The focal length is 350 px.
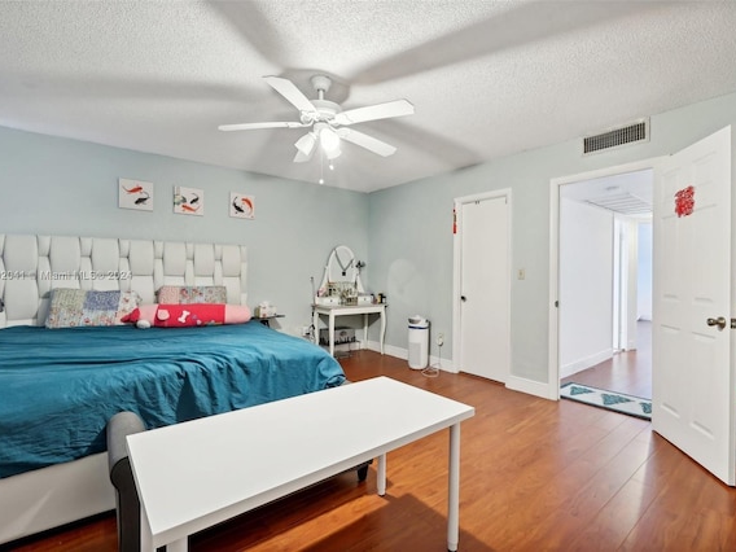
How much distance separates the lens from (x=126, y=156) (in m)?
3.65

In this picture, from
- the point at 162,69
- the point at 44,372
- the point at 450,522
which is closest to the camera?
the point at 450,522

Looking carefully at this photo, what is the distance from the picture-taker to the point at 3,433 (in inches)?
58.2

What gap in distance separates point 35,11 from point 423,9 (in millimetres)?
1866

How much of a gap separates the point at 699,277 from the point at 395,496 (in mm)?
2332

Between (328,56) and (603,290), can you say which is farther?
(603,290)

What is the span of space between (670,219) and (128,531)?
352 centimetres

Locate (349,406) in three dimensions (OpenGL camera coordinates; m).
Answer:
(-0.08, -0.55, -1.50)

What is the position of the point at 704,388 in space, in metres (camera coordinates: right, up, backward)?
(2.11, -0.70, -2.13)

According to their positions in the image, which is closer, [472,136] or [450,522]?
[450,522]

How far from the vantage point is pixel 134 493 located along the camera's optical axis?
120 centimetres

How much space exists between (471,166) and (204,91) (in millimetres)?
2791

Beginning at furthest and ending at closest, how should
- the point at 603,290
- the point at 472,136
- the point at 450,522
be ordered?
the point at 603,290 → the point at 472,136 → the point at 450,522

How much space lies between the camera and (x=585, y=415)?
2.91m

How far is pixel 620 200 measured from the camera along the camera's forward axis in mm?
4204

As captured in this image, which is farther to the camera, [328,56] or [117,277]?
[117,277]

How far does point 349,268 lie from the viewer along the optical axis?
5.29 meters

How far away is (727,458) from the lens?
191 centimetres

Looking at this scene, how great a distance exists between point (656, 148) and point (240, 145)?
3.58m

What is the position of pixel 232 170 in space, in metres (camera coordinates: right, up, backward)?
(-1.61, 1.26, -4.27)

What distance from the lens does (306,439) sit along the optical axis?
121cm

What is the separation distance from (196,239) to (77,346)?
1.93 metres

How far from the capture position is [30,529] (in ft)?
5.08
